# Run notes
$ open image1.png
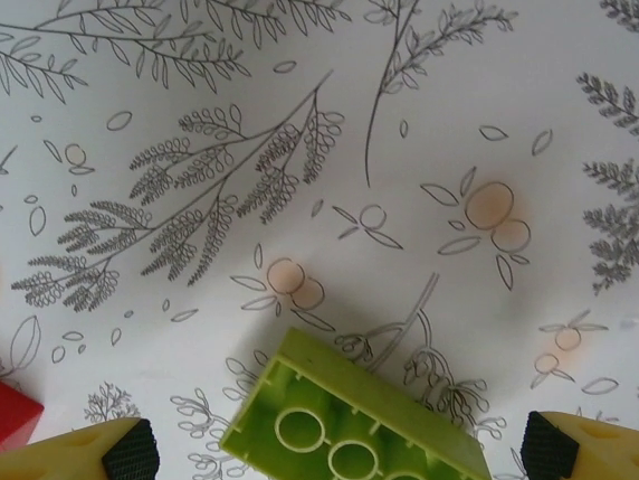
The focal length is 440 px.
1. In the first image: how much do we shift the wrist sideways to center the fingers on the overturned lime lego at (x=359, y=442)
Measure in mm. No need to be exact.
5 right
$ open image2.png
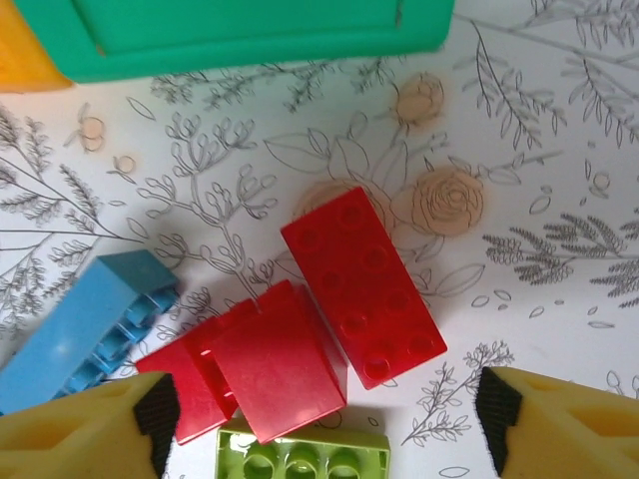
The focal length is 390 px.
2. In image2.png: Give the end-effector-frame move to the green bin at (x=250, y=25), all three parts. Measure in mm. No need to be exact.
22 left, 81 up and 60 forward
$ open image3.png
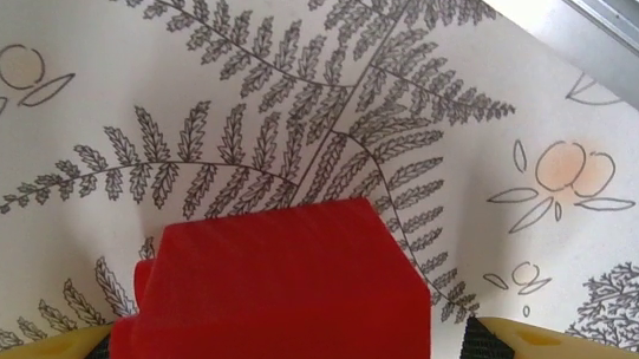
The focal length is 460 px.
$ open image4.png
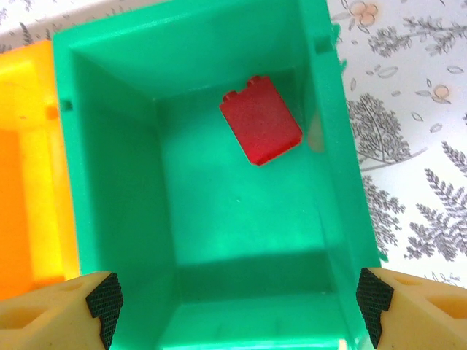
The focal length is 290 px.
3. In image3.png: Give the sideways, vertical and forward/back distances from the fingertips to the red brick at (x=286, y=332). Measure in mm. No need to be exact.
2 left, 27 up and 24 back
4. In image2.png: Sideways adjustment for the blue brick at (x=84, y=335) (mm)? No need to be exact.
79 left
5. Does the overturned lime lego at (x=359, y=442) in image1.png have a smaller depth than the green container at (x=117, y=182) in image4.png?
Yep.
